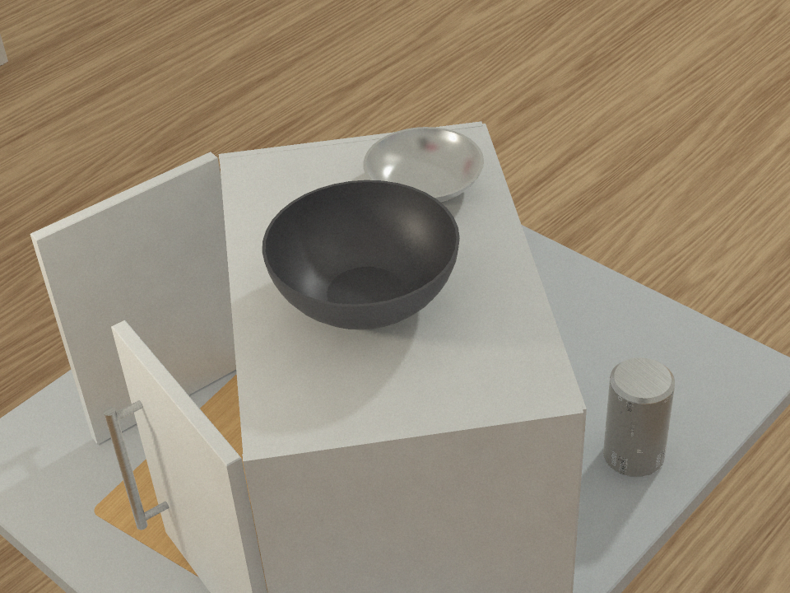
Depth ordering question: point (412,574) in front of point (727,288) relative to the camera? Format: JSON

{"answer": true}

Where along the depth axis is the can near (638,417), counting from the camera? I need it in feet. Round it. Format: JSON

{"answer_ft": 4}

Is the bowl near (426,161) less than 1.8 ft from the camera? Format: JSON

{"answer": false}

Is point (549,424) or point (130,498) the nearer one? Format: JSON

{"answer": "point (549,424)"}

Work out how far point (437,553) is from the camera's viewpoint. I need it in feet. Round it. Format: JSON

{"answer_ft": 4}

